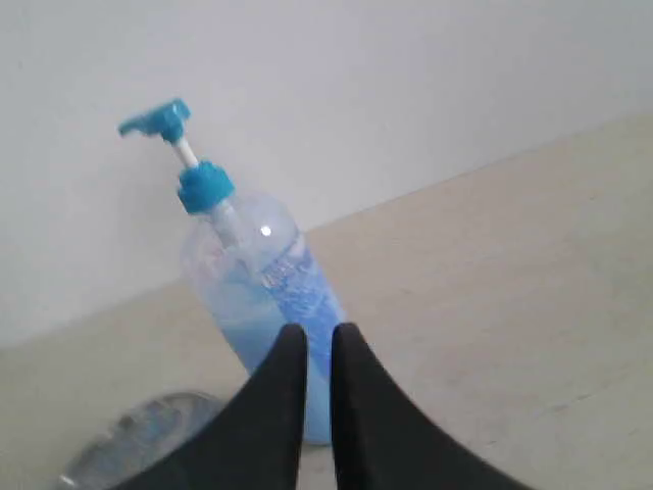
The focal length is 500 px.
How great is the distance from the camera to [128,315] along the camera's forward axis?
76.4cm

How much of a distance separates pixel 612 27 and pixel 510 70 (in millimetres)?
116

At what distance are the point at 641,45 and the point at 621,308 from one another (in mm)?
375

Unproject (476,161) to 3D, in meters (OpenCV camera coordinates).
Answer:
(0.201, -0.083, 0.666)

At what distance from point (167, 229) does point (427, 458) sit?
705 mm

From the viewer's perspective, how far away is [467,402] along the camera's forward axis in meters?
0.358

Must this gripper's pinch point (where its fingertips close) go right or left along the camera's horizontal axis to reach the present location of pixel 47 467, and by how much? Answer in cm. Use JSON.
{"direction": "left", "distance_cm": 27.8}

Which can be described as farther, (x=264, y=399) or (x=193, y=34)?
(x=193, y=34)

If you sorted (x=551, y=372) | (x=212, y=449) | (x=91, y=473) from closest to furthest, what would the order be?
(x=212, y=449), (x=551, y=372), (x=91, y=473)

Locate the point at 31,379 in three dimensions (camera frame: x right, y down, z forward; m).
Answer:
(-0.415, 0.219, 0.718)

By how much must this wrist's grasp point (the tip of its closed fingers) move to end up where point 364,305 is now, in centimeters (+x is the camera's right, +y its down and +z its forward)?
(4.2, 5.1, 39.3)

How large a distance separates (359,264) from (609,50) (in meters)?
0.382

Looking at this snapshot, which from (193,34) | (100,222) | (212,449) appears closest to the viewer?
(212,449)

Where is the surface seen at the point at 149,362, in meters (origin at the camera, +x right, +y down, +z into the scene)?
(-0.211, 0.166, 0.610)

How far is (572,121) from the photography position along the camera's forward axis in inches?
25.02

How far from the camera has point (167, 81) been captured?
2.028 feet

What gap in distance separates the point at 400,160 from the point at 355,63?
14.0cm

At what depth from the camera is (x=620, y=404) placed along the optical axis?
0.306 m

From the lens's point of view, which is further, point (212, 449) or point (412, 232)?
point (412, 232)

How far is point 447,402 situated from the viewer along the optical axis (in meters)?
0.365

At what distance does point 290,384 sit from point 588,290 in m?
0.379

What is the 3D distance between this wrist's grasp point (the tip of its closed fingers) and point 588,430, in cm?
25.7

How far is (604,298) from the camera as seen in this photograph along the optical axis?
0.385 m

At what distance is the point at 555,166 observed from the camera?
59.3cm

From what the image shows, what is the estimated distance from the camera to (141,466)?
0.454 meters

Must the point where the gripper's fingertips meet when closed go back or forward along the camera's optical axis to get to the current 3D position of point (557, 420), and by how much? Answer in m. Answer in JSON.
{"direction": "forward", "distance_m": 0.196}

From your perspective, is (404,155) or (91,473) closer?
(91,473)
